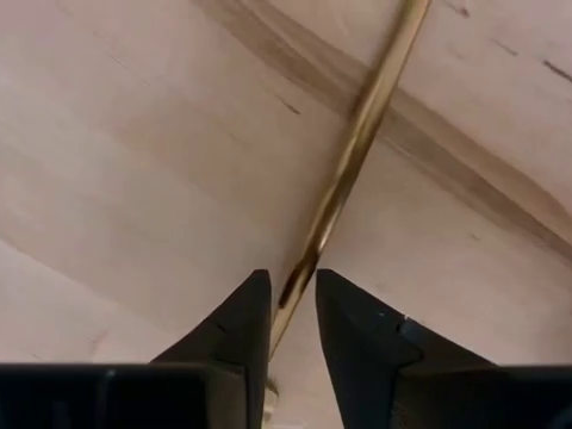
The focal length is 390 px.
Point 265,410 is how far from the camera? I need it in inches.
5.1in
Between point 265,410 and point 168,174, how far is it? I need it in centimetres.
8.5cm
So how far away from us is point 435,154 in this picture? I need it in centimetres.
10.1cm
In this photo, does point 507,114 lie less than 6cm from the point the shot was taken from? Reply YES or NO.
NO
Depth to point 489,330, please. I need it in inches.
4.7in
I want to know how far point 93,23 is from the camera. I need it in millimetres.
87mm
